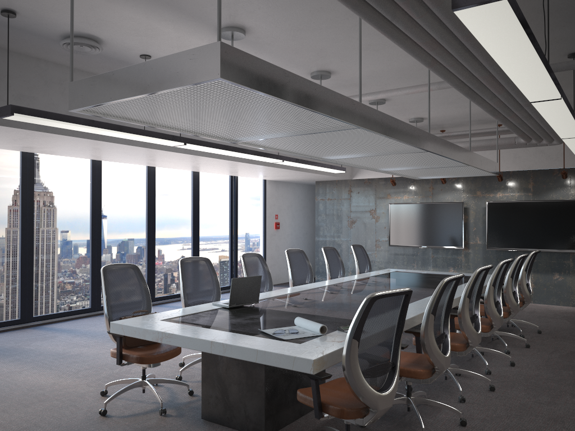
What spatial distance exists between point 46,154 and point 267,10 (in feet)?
16.1

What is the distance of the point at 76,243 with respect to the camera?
799 cm

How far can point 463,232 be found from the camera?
33.0 feet

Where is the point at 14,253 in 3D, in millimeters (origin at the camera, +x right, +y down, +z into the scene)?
(-3941, 547, 7183)

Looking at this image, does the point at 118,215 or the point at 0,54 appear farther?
the point at 118,215

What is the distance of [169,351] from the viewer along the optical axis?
4221mm

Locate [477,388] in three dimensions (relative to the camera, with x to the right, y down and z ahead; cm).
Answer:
(177, 161, 464)

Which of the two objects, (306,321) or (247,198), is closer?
(306,321)

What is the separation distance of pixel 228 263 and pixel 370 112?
24.5 feet

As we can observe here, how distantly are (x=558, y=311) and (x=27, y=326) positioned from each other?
28.1ft

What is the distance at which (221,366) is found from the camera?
3779mm

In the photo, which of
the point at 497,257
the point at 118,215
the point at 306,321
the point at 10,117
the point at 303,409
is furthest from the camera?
the point at 497,257

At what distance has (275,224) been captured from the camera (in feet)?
40.3

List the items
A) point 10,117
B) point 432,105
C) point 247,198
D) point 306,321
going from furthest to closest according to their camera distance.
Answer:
point 247,198 → point 432,105 → point 10,117 → point 306,321

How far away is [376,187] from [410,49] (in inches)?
306

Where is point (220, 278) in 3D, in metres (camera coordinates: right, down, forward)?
(-1.45, 1.37, 10.78)

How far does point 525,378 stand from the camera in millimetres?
4925

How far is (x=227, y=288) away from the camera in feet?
35.9

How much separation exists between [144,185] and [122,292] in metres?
5.00

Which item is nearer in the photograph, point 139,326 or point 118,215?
point 139,326

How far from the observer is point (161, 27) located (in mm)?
4624

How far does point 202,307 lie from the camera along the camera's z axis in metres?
4.61

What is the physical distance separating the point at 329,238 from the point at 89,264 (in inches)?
225
